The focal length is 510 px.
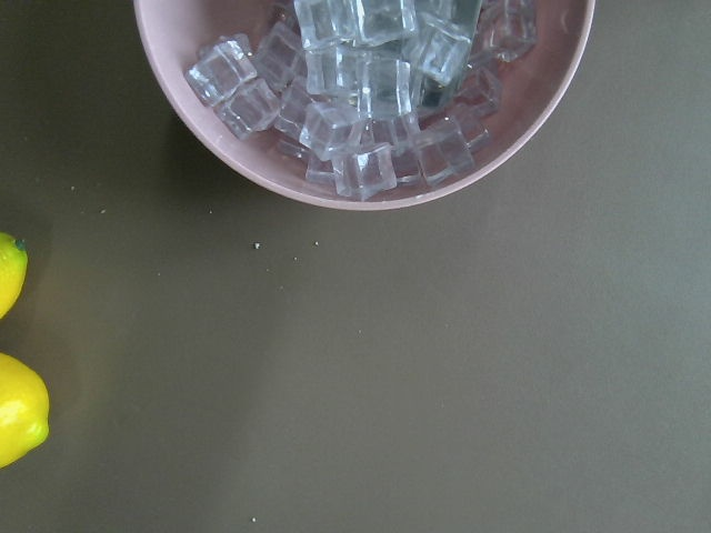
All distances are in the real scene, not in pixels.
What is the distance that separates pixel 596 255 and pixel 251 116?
224 mm

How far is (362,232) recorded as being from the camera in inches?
12.71

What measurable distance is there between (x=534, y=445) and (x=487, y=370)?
5.8 centimetres

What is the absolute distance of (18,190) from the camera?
32.3 cm

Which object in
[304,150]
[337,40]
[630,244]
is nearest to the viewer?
[337,40]

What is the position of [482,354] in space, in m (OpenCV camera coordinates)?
(0.080, 0.057, 0.326)

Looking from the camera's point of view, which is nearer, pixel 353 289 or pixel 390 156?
pixel 390 156

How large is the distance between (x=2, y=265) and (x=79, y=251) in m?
0.044

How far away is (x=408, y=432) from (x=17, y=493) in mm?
258

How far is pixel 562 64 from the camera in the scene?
23.0cm

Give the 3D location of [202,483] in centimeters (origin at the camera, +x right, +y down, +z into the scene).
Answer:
(-10.0, 14.2, 33.2)

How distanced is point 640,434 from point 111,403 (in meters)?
0.340

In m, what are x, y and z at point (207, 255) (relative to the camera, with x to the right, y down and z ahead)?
(-0.094, -0.006, 0.324)

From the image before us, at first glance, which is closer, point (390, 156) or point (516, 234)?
point (390, 156)

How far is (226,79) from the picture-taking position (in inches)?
9.94

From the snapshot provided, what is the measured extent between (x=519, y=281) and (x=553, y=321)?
3.4 centimetres

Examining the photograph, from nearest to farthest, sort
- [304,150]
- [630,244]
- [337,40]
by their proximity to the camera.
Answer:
[337,40]
[304,150]
[630,244]

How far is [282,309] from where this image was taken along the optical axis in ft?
1.069

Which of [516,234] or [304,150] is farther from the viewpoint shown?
[516,234]

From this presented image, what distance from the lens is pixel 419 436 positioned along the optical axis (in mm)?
329

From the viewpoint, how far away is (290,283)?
1.066 feet

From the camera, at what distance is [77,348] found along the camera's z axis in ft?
1.076

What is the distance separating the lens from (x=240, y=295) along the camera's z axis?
1.068ft
